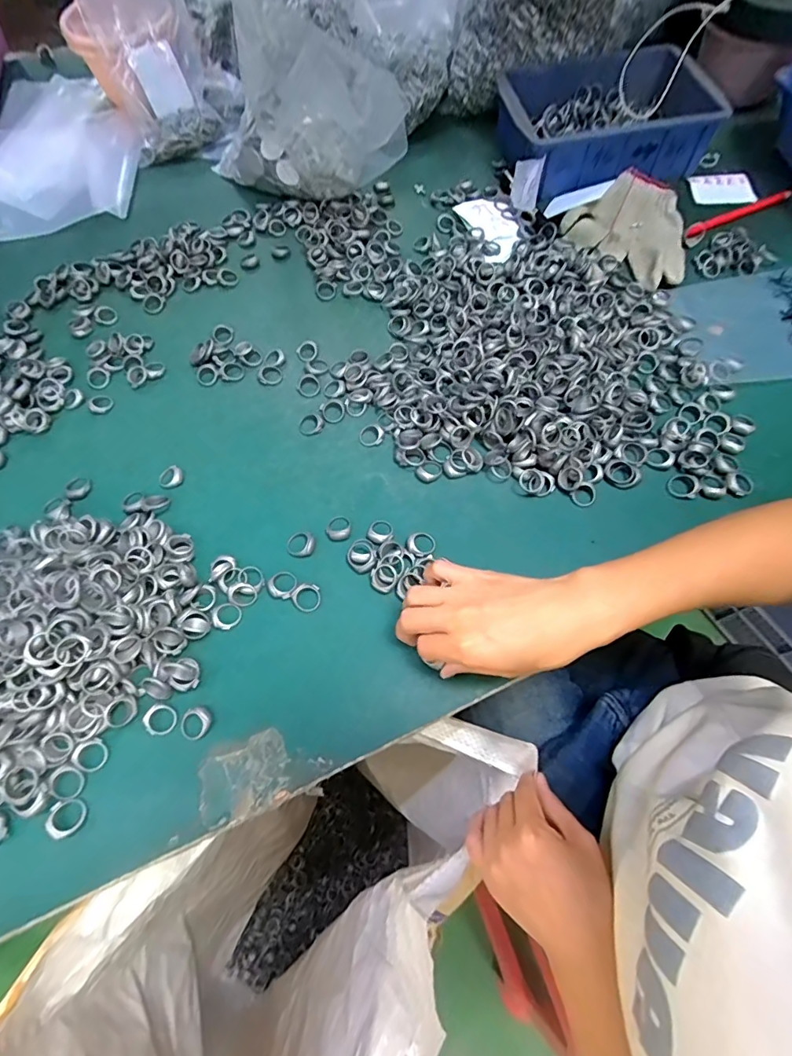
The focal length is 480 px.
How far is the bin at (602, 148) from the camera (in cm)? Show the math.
Edge pixels: (500, 146), (727, 101)
True span ~ 31.3 cm
Span in the image = sqrt((727 - 500)**2 + (146 - 101)**2) = 231 px
Distance from the camera = focal length * true span / span in the image = 480 * 31.3 / 231 = 65.0 cm
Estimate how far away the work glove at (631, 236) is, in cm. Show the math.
Edge pixels: (565, 214), (682, 283)
True span ~ 16.3 cm
Span in the image = sqrt((682 - 565)**2 + (283 - 214)**2) = 136 px
Distance from the camera = focal length * true span / span in the image = 480 * 16.3 / 136 = 57.5 cm
